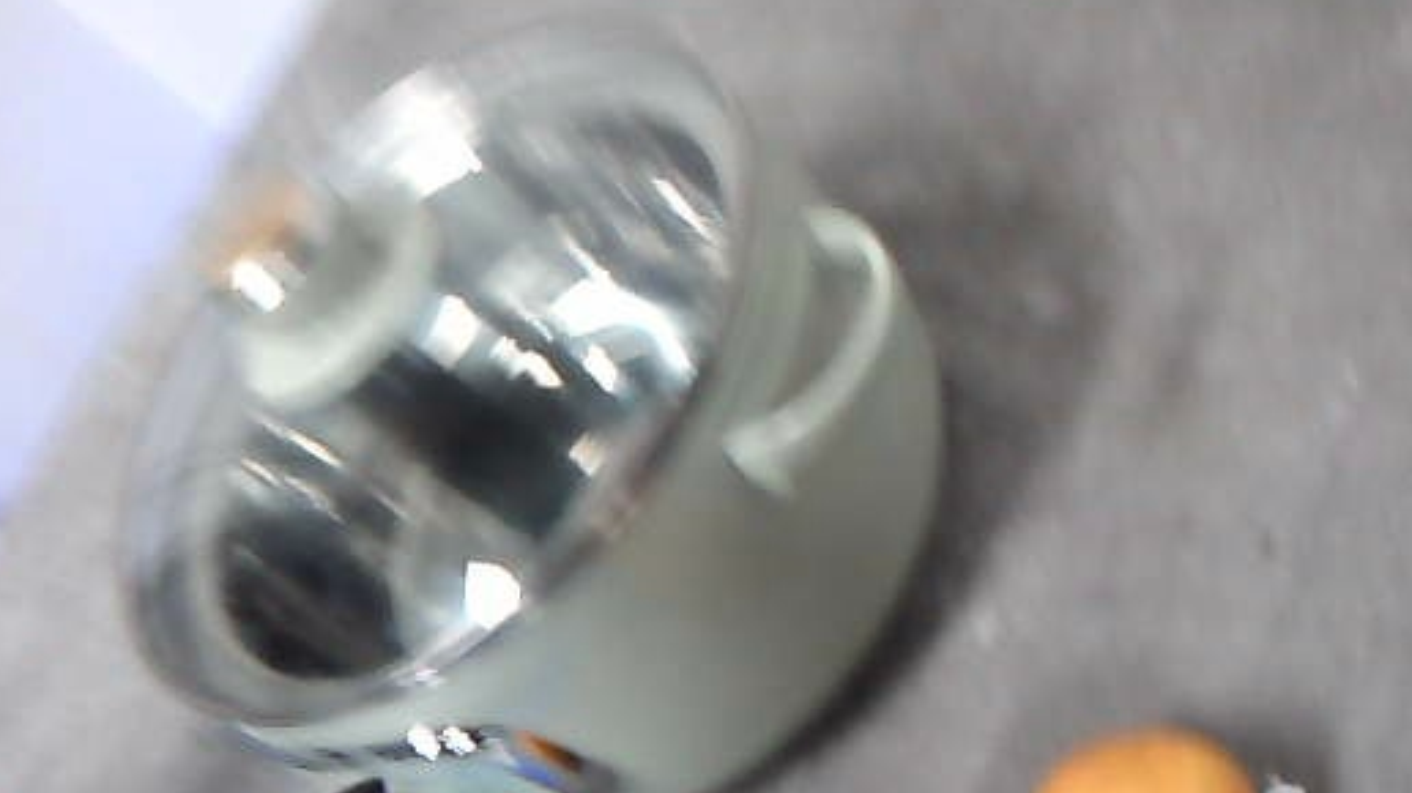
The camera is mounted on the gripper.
How long would the lid be if I held it up to a ruler?
[a] 3 inches [b] 9 inches [c] 5 inches
-> [b] 9 inches
What's the camera depth reading for the lid?
[a] 69 inches [b] 133 inches [c] 19 inches [d] 36 inches
-> [c] 19 inches
